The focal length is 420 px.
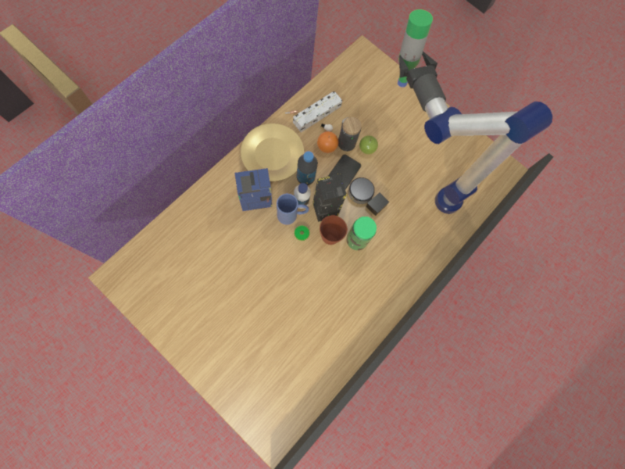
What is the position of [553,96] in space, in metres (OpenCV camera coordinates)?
(1.349, -0.772, 2.359)

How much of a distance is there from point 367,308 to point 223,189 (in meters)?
0.608

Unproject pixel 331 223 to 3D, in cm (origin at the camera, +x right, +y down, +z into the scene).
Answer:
(6.2, -3.4, 135.7)

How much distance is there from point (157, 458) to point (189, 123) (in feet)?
4.465

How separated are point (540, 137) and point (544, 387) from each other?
4.222 feet

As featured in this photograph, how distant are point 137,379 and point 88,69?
1.594 m

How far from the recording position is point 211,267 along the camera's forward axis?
1.322 m

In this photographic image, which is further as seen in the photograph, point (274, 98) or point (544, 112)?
point (274, 98)

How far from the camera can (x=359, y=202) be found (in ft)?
4.566

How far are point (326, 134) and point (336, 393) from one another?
820mm

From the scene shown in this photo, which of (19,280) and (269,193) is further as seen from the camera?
(19,280)

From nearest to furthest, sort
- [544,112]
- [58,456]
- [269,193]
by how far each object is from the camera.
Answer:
[544,112]
[269,193]
[58,456]

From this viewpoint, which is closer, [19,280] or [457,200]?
[457,200]

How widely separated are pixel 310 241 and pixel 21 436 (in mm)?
1481

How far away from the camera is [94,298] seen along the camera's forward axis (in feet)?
6.226

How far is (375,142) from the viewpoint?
141.8cm

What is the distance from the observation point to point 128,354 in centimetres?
184.3

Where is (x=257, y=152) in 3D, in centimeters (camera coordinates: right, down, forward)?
(-18.8, -28.1, 143.5)

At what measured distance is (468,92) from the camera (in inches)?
91.68

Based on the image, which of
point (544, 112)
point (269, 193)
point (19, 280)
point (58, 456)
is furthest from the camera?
point (19, 280)

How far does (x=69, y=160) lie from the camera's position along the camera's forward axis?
47.98 inches

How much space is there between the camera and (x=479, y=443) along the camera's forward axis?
1839mm

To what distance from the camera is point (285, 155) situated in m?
1.438
